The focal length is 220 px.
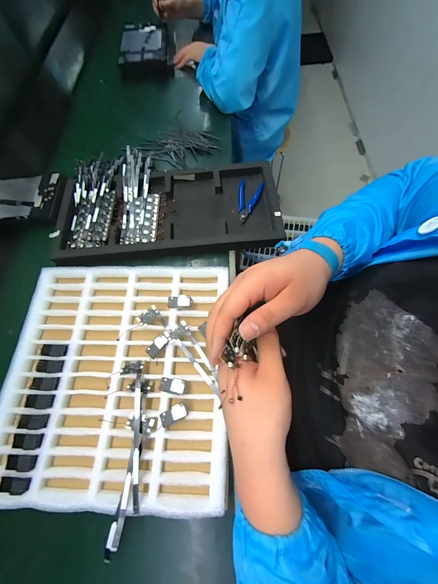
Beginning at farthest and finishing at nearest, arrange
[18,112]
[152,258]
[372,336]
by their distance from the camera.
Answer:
1. [18,112]
2. [152,258]
3. [372,336]

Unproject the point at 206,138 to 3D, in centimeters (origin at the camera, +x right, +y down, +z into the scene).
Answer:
(-3.2, -41.2, 59.8)

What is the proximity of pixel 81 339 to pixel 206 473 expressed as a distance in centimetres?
27.4

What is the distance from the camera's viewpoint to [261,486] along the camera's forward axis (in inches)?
7.65

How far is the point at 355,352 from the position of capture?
0.244 metres

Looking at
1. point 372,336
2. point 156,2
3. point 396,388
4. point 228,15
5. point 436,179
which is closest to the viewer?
point 396,388

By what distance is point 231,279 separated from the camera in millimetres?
455

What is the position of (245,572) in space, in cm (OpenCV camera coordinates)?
(2.2, 23.2, 18.4)

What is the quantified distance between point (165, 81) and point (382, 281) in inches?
35.01

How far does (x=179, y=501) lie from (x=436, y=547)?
259 mm

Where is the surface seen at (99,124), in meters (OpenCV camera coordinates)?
(-0.454, -0.633, 0.842)

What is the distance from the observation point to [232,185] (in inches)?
21.03

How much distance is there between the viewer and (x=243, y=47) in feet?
1.824

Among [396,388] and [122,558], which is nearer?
[396,388]

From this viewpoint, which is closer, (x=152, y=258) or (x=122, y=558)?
(x=122, y=558)

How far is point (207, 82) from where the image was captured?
623 millimetres

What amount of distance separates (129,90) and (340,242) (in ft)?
2.864

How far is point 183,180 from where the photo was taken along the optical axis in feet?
1.754

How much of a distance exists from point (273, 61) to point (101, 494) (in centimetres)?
103.7

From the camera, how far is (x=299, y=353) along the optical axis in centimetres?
29.4

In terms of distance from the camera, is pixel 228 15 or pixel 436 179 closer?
pixel 436 179

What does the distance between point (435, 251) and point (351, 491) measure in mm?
222

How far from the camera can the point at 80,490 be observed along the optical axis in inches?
11.69
